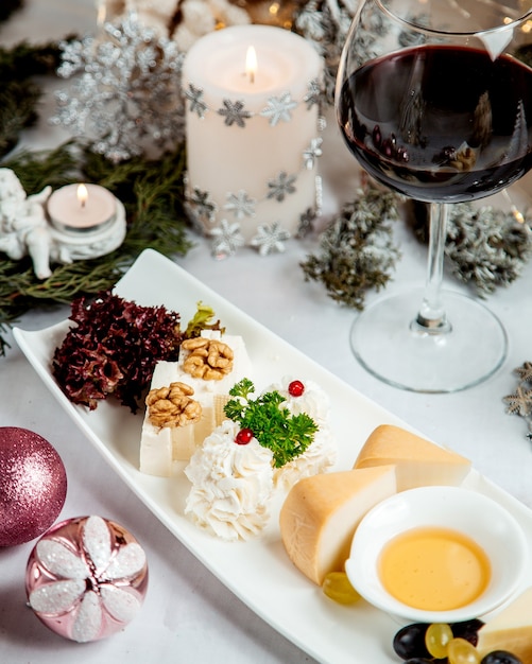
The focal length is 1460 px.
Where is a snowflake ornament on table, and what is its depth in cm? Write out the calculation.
Pixel: (123, 90)
Opposite edges: (108, 23), (137, 155)
Span in pixels = √((137 − 108)² + (155 − 23)²) = 135 px
True span ≈ 8.5 cm
Depth = focal length × true span ÷ span in pixels = 1460 × 8.5 ÷ 135 = 91.9 cm
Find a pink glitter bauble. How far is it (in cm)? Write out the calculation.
Pixel: (86, 578)
Opposite edges: (57, 633), (115, 523)
Span in pixels = √((115 − 57)² + (633 − 523)²) = 124 px
True span ≈ 5.5 cm
Depth = focal length × true span ÷ span in pixels = 1460 × 5.5 ÷ 124 = 64.8 cm
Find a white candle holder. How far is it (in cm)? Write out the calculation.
Pixel: (253, 138)
Opposite edges: (253, 25), (253, 246)
Span in pixels = 246 − 25 = 221 px
True span ≈ 13.0 cm
Depth = focal length × true span ÷ span in pixels = 1460 × 13.0 ÷ 221 = 85.9 cm
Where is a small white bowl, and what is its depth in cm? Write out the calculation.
Pixel: (441, 516)
Opposite edges: (352, 549), (526, 545)
Span in pixels = √((526 − 352)² + (549 − 545)²) = 174 px
True span ≈ 7.9 cm
Depth = focal length × true span ÷ span in pixels = 1460 × 7.9 ÷ 174 = 66.3 cm
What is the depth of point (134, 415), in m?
0.758
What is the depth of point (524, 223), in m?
0.851
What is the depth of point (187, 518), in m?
0.700
